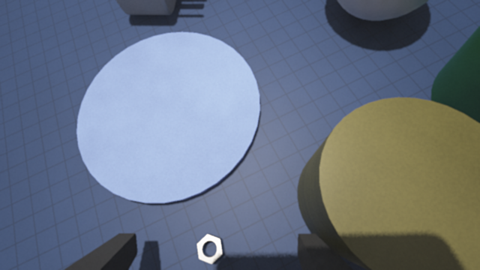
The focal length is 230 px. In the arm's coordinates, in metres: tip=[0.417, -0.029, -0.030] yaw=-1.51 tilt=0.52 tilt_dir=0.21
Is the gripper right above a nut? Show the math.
Nut: pixel (202, 250)
Spot straight below the gripper: (222, 239)
Offset right in the image ≈ -0.007 m
Offset up in the image ≈ -0.004 m
Image right, in the arm's axes = (cos(yaw), sin(yaw)) = (cos(-1.51), sin(-1.51)) = (0.061, -0.998)
Image up, in the arm's axes = (-sin(yaw), cos(yaw)) = (0.998, 0.061)
Move = offset right · image right + offset up · image up = -0.007 · (0.061, -0.998) + (-0.004) · (0.998, 0.061) = (-0.004, 0.007) m
Goal = tip + move = (0.417, -0.029) + (-0.004, 0.007) = (0.413, -0.022) m
Length of the move = √((-0.004)² + 0.007²) = 0.008 m
Lined up (within 0.02 m)? 0.008 < 0.02, so yes
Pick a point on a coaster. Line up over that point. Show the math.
Coaster: pixel (169, 118)
Spot straight below the gripper: (222, 239)
Offset right in the image ≈ -0.029 m
Offset up in the image ≈ 0.057 m
Image right, in the arm's axes = (cos(yaw), sin(yaw)) = (cos(-1.51), sin(-1.51)) = (0.061, -0.998)
Image up, in the arm's axes = (-sin(yaw), cos(yaw)) = (0.998, 0.061)
Move = offset right · image right + offset up · image up = -0.029 · (0.061, -0.998) + 0.057 · (0.998, 0.061) = (0.055, 0.032) m
Goal = tip + move = (0.417, -0.029) + (0.055, 0.032) = (0.472, 0.003) m
Length of the move = √(0.055² + 0.032²) = 0.064 m
Lined up before the move (within 0.02 m)? 0.064 ≥ 0.02, so no
